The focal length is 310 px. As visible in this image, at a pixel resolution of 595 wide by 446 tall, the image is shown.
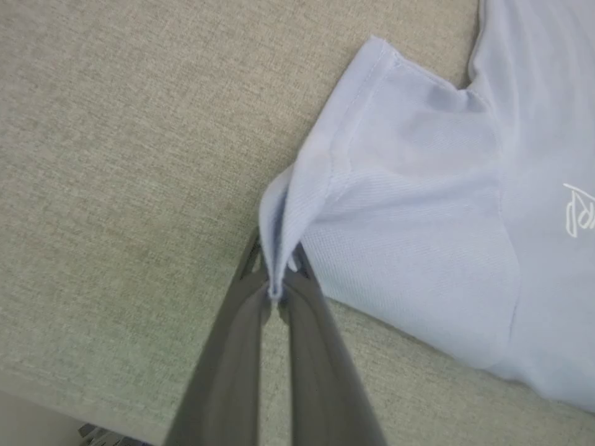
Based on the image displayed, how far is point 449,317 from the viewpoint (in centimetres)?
14.5

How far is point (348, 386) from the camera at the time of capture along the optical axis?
0.190 feet

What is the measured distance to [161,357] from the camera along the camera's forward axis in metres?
0.11

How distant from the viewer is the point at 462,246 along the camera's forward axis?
152 mm

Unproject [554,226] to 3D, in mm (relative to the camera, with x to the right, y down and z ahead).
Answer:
(144, 2, 182)

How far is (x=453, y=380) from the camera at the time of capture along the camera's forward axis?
0.494 ft

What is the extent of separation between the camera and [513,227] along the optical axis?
172 mm

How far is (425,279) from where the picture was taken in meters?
0.14

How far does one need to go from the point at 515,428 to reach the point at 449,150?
0.471 ft

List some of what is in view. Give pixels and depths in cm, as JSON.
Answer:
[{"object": "sleeve", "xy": [401, 205], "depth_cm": 14.1}]

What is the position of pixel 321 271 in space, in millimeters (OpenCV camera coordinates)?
(10, 20, 128)

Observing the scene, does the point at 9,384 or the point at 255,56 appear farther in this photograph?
the point at 255,56

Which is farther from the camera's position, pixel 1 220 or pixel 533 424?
pixel 533 424

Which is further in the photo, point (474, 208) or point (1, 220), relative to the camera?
point (474, 208)

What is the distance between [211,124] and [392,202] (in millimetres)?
86

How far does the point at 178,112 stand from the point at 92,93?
0.113 ft

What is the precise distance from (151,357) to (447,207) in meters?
0.15

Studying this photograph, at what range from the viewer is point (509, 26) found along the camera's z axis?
18.8 cm
